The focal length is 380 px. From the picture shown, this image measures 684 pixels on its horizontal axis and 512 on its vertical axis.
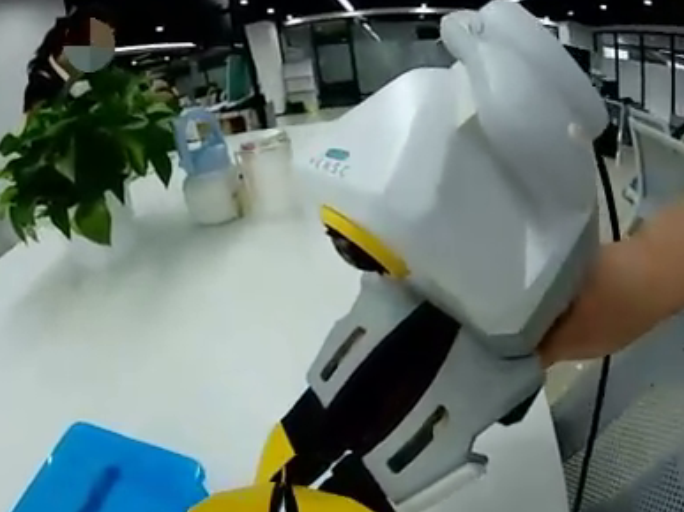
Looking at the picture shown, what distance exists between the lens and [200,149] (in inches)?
22.45

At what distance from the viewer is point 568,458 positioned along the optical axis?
0.216 m

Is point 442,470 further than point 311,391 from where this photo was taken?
No

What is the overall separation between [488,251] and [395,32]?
6046 millimetres

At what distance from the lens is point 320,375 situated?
154 millimetres

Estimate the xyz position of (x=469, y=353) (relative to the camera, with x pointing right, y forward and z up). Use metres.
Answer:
(0.041, 0.110, -0.030)

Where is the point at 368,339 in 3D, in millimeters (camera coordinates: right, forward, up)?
(11, 145, -33)

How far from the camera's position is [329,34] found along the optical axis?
4.946m

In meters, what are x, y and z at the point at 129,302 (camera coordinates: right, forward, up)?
(-0.282, 0.437, -0.058)

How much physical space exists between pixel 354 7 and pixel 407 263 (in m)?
6.055

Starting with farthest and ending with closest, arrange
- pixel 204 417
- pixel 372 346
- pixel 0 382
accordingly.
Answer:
1. pixel 0 382
2. pixel 204 417
3. pixel 372 346

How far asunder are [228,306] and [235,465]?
0.209m

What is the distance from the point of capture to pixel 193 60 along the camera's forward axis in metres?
4.344

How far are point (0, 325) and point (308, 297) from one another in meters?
0.526

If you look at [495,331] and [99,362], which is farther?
[99,362]

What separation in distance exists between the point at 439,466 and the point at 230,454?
0.650ft

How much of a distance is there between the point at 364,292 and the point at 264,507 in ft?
0.319

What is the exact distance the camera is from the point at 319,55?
510.1cm

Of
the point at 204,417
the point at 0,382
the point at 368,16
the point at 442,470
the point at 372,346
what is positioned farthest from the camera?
the point at 368,16

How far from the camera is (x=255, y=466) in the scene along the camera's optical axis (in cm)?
23.2

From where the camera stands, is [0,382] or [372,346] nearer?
[372,346]

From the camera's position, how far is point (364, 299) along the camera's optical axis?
158mm

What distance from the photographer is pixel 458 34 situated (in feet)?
0.257
